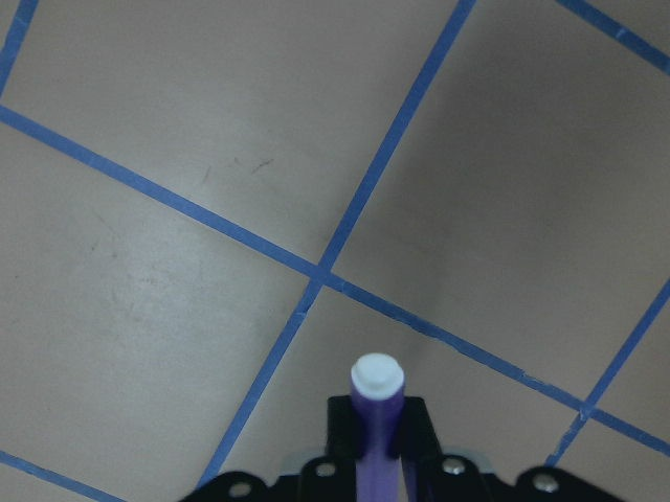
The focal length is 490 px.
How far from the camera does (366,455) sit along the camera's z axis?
0.12 meters

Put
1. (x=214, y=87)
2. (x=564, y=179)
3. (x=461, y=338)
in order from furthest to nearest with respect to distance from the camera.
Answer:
(x=461, y=338) → (x=564, y=179) → (x=214, y=87)

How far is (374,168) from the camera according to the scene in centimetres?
33.3

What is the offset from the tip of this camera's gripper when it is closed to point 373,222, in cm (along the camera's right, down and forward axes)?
(1.2, -7.9, 18.1)

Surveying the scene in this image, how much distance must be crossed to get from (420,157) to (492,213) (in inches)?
2.62

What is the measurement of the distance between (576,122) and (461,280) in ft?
0.44

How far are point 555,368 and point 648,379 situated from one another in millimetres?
78

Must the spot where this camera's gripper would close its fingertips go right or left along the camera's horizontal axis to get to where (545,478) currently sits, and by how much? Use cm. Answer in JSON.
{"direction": "right", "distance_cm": 3.4}

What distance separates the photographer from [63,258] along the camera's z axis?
335 millimetres

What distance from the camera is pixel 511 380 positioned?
1.234ft

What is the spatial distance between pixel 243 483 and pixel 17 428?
346mm

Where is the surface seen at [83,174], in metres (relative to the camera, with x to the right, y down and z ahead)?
(-0.170, -0.053, 0.323)

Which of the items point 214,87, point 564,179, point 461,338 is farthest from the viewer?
point 461,338

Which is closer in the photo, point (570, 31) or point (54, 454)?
point (570, 31)

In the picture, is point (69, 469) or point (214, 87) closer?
point (214, 87)

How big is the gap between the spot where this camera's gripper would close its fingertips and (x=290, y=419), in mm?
230

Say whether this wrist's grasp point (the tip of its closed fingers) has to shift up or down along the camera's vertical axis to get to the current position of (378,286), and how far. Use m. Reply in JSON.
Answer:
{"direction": "up", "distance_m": 0.033}

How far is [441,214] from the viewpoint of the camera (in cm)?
34.3

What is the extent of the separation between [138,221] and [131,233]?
1.0cm

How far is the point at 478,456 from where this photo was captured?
0.385 ft

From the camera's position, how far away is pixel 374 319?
1.176 ft

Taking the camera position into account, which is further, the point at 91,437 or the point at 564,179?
the point at 91,437

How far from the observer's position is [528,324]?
366 millimetres

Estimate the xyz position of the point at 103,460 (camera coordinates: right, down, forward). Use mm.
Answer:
(-180, 160, 372)

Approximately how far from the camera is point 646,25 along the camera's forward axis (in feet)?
1.05

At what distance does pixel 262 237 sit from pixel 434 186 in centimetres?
12.6

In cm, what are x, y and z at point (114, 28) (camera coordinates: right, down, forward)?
(-14.0, -14.1, 30.4)
